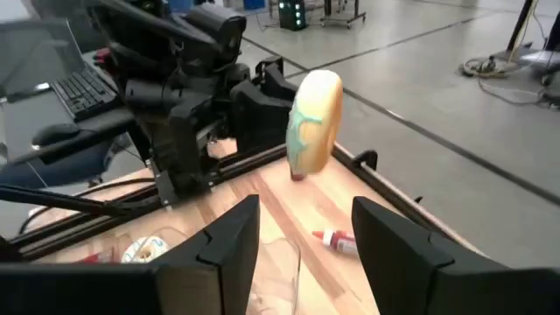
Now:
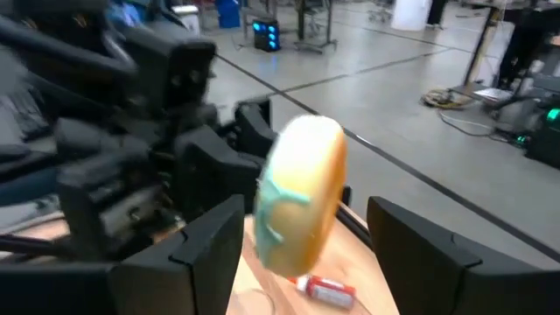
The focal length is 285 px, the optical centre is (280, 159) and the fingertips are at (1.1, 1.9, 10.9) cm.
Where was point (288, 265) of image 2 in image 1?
[309, 162]
